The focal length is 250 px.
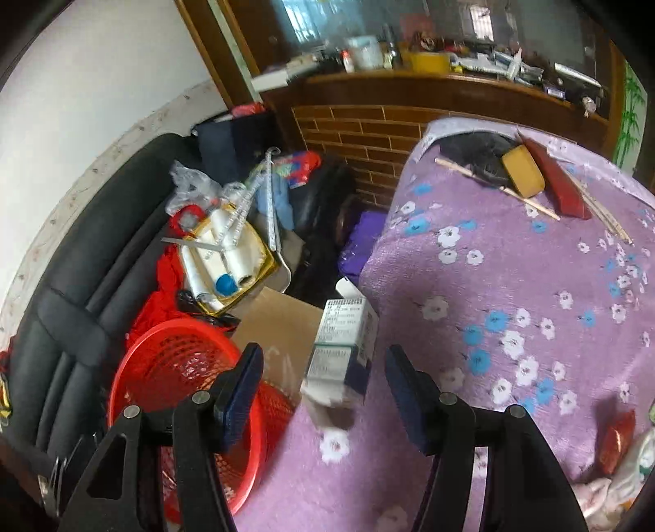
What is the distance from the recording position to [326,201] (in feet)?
2.623

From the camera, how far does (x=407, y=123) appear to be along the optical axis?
592mm

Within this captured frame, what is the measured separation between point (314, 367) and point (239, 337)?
0.280 metres

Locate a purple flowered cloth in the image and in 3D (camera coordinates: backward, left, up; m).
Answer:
(512, 287), at (-0.188, -0.179, -0.004)

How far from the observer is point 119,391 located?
0.195 metres

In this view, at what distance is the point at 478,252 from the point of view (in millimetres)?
216

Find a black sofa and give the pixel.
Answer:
(82, 262)

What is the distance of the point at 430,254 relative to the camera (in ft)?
0.742

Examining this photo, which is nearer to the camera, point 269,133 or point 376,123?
point 376,123

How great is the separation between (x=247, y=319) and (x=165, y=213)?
71.1 centimetres

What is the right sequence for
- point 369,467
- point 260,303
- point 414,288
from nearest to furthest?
point 369,467
point 414,288
point 260,303

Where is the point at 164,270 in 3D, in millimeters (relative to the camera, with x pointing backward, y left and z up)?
(-784, 577, 43)

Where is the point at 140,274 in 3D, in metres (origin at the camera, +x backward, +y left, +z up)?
(-0.767, 0.689, 0.030)

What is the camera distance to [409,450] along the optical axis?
0.474 ft

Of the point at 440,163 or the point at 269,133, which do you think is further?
the point at 269,133

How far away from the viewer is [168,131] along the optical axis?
2.966ft

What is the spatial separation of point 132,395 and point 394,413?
0.930 feet

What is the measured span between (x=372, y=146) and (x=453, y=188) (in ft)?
1.910

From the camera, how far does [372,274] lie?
238 mm
